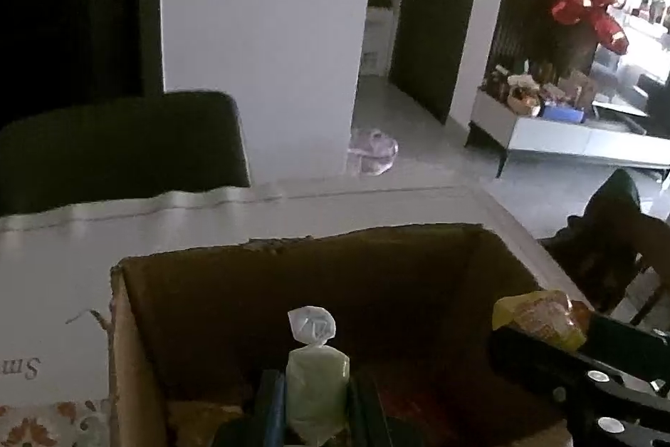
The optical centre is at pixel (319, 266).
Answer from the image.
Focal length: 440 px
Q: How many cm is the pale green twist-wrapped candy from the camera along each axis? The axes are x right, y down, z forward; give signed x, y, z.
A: (0.0, 2.6, 11.9)
